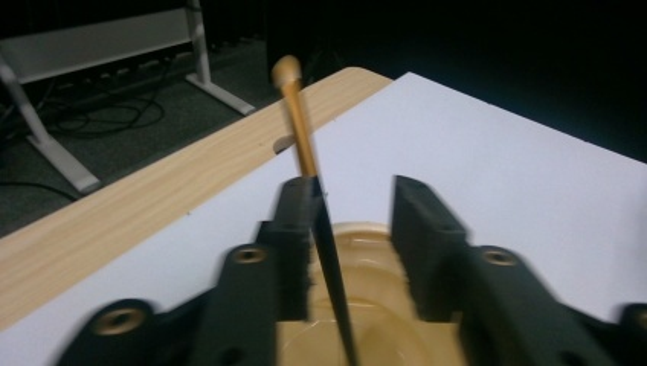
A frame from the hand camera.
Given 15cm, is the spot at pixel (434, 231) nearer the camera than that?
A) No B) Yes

B

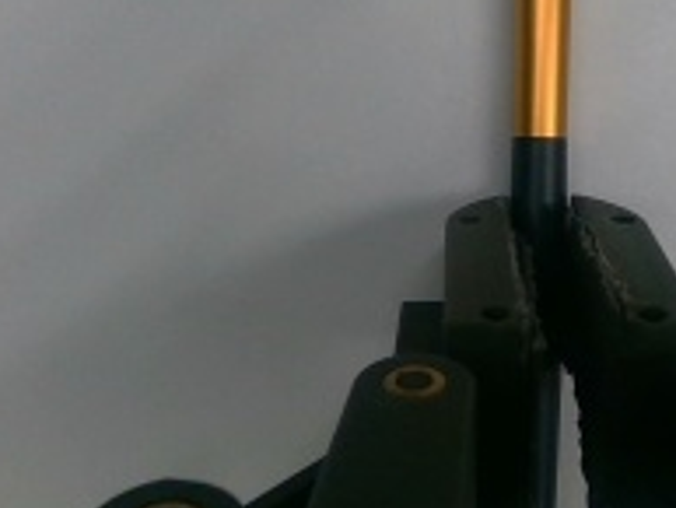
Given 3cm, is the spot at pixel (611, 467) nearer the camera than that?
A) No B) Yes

A

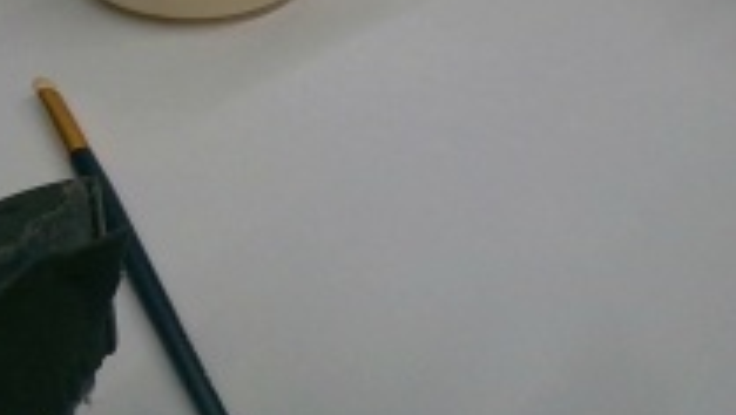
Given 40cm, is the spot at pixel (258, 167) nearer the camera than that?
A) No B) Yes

B

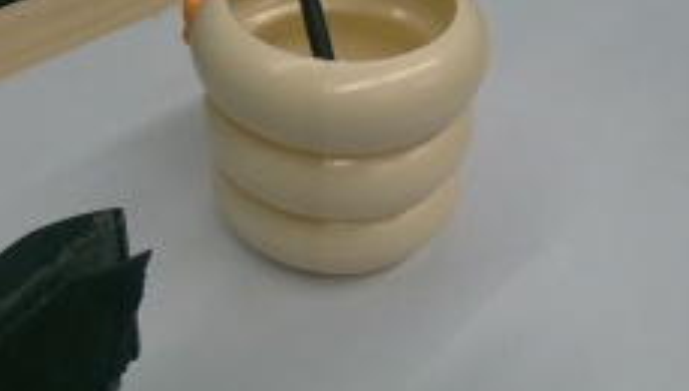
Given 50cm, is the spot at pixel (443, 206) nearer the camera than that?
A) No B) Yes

B

